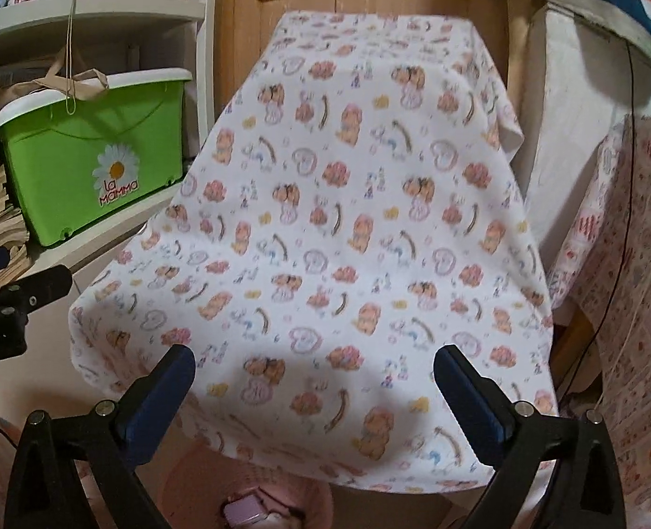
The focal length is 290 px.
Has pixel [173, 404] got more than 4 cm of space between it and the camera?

Yes

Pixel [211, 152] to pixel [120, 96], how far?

About 27.2 cm apart.

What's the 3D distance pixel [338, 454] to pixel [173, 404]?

Just about 15.1 cm.

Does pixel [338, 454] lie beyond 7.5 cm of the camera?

Yes

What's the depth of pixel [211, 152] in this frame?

About 33.6 cm.

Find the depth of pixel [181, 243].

Close to 40.8 cm.

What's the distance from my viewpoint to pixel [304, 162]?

It's 33.8 cm away.

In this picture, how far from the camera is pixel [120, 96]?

Roughly 35.6 cm.

